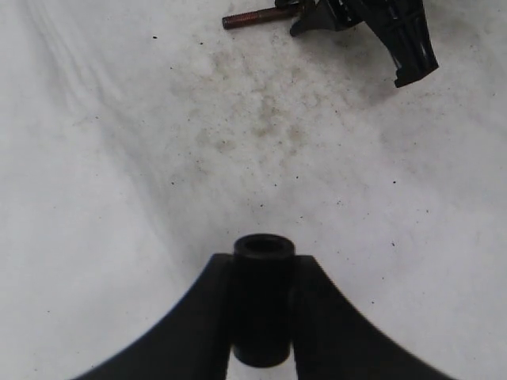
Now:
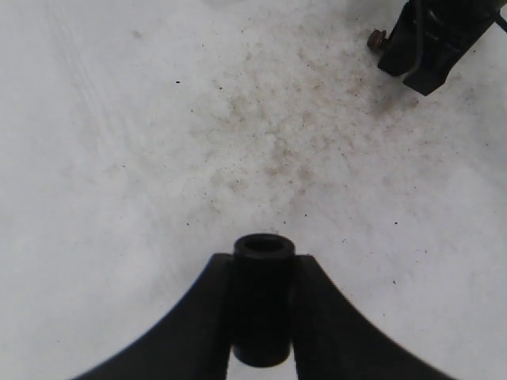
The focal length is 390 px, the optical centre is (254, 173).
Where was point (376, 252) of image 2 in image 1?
[373, 214]
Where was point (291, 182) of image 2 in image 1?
[280, 142]
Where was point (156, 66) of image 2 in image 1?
[130, 22]
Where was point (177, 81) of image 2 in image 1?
[154, 37]
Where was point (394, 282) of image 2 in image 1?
[392, 244]
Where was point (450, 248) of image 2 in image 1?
[453, 207]
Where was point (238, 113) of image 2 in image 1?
[222, 70]
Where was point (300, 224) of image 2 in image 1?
[291, 186]
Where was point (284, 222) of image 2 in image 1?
[275, 185]
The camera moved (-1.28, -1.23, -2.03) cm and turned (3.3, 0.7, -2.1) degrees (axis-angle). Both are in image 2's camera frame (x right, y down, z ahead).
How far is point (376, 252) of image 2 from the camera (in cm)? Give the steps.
Match in image 1: (373, 214)
Lens distortion: small
Corrected for the turn = (373, 214) rotated by (-3.3, -0.7, 2.1) degrees = (367, 241)
Shift in y = 241 − 252 = -11 px
Pixels from centre = 241 − 173 = 68 px
Depth = (focal length × move down − pixels from centre × move ahead) ÷ shift = (390 × (-1.23) − 68 × (-2.03)) ÷ (-11) = (-479.7 − (-138.04)) ÷ (-11) = -341.66 ÷ (-11) = 31.1 cm
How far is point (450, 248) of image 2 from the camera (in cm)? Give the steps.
Match in image 1: (453, 207)
Lens distortion: small
Corrected for the turn = (453, 207) rotated by (-3.3, -0.7, 2.1) degrees = (447, 237)
Shift in y = 237 − 248 = -11 px
Pixels from centre = 237 − 173 = 64 px
Depth = (focal length × move down − pixels from centre × move ahead) ÷ shift = (390 × (-1.23) − 64 × (-2.03)) ÷ (-11) = (-479.7 − (-129.92)) ÷ (-11) = -349.78 ÷ (-11) = 31.8 cm
